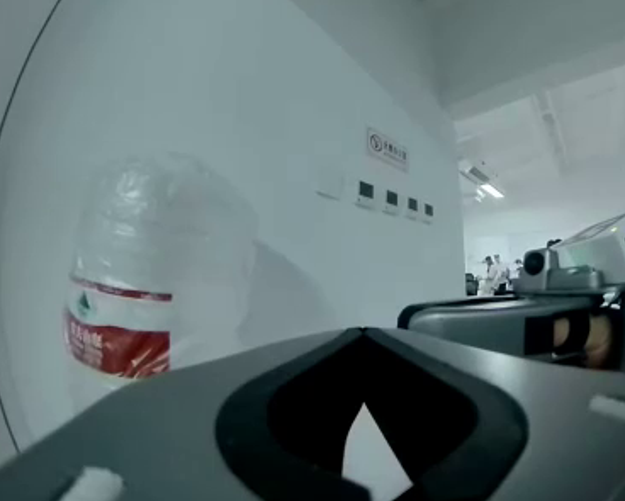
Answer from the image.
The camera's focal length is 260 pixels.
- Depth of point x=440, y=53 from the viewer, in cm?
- 122.2 cm
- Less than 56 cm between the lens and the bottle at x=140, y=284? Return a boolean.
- True
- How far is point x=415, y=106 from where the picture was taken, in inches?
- 39.5 in
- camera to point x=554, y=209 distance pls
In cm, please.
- 365.8 cm
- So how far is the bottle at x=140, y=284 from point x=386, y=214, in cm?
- 76.1 cm
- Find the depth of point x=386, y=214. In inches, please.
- 34.1 in
